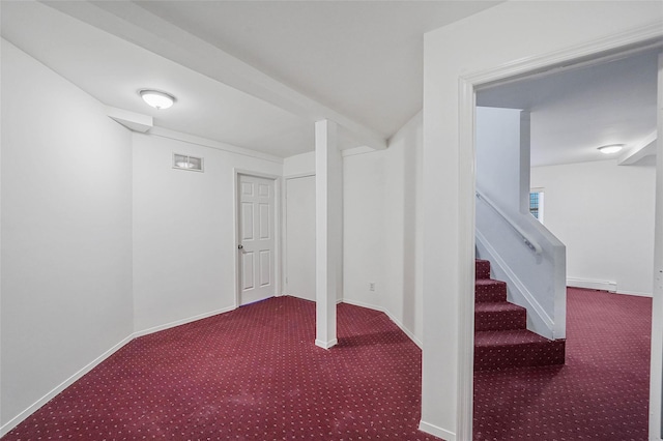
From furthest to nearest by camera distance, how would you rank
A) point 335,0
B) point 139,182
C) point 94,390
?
1. point 139,182
2. point 94,390
3. point 335,0

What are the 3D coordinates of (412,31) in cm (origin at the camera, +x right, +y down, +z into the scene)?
(47, -110, 160)

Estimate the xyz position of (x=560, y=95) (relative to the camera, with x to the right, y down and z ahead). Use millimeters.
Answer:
(2075, -1129, 2480)

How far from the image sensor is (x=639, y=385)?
79.9 inches

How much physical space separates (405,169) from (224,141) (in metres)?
2.41

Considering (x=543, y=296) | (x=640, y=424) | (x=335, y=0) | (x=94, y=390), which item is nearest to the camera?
(x=335, y=0)

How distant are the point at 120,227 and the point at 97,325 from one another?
36.5 inches

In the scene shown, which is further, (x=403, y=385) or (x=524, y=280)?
(x=524, y=280)

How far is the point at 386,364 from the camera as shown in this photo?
2.37 metres

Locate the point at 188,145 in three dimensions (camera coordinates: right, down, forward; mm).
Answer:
(-1781, -932, 3404)

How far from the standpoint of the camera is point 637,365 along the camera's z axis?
90.7 inches

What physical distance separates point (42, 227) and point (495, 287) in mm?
3879

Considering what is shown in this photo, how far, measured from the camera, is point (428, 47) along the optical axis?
1596 millimetres

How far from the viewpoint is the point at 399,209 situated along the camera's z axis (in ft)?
11.0

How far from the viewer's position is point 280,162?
4590 mm

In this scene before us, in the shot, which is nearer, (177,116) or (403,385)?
(403,385)

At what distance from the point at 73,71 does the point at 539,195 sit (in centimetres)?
717

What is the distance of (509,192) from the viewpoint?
3.08m

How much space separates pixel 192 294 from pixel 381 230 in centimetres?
259

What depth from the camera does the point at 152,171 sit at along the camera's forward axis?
3104 millimetres

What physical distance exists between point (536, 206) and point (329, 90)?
18.2 ft

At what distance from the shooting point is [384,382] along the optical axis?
2102 mm

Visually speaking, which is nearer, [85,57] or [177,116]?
[85,57]
